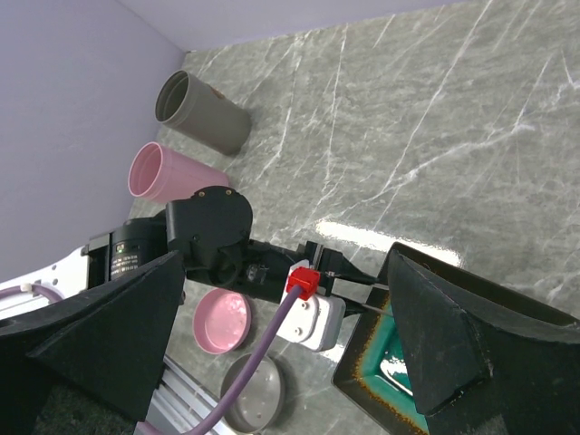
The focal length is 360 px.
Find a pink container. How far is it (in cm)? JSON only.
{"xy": [164, 176], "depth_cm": 61.2}
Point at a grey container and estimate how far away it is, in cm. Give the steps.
Location: (194, 109)
Opposite edges: (160, 91), (249, 135)
Apparent span = √((249 − 160)² + (135 − 91)²) = 99 px
Physical span ≈ 18.7 cm
Depth = focal length × physical span / apparent span = 360 × 18.7 / 99 = 68.0 cm
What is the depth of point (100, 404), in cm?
8.7
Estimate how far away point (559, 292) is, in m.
0.366
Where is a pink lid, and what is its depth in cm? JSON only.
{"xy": [222, 316], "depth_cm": 63.1}
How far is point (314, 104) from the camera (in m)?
0.643
